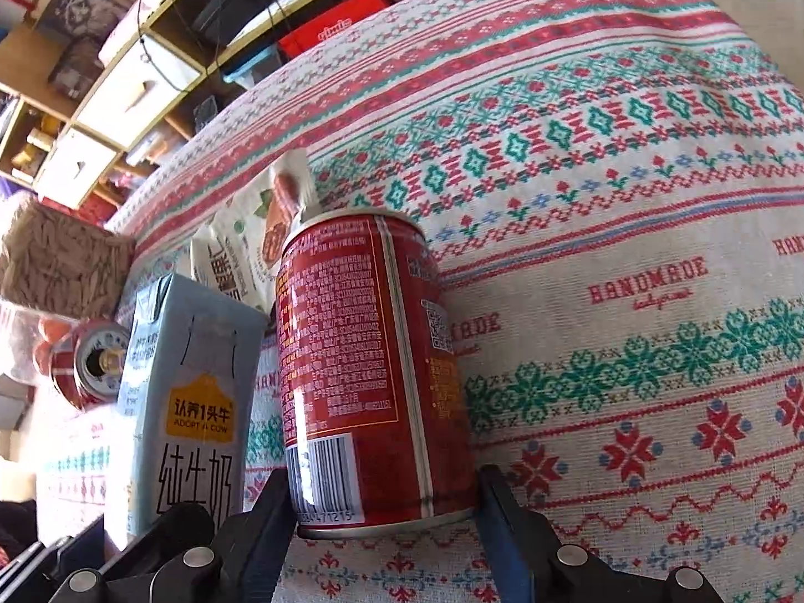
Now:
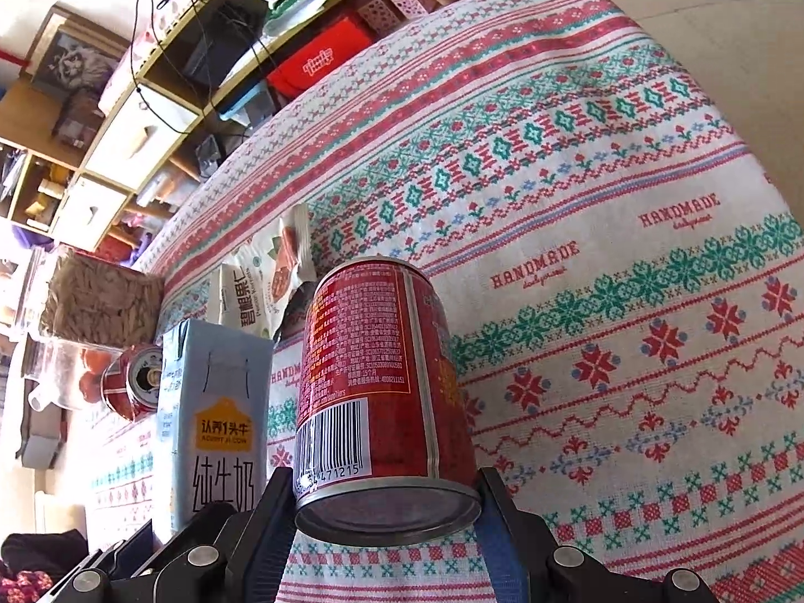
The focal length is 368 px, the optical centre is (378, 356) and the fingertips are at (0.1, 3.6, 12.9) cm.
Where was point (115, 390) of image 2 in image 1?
[65, 370]
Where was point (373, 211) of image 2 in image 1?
[414, 176]
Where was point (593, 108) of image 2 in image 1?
[709, 99]
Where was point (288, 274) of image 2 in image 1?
[285, 230]
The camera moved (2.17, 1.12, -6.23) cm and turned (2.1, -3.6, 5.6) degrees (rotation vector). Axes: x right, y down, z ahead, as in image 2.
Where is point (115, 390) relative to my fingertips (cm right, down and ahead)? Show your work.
In image 1: (65, 370)
Lens distortion: too large to triangulate
Estimated depth: about 26.0 cm
Right of the camera: about -23.0 cm
Down from the camera: about 2.9 cm
Offset = (right, down, depth) - fingertips = (-23.0, 2.9, 26.0) - (0.1, 3.6, 12.9) = (-23.1, -0.7, 13.1) cm
Between the fingers? no
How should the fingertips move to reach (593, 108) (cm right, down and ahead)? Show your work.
In image 1: (709, 99)
Lens distortion: too large to triangulate
Estimated depth: about 14.4 cm
Right of the camera: about 12.0 cm
Down from the camera: about -13.8 cm
Offset = (right, down, depth) - fingertips = (12.0, -13.8, 14.4) - (0.1, 3.6, 12.9) = (11.9, -17.4, 1.5) cm
Between the fingers? no
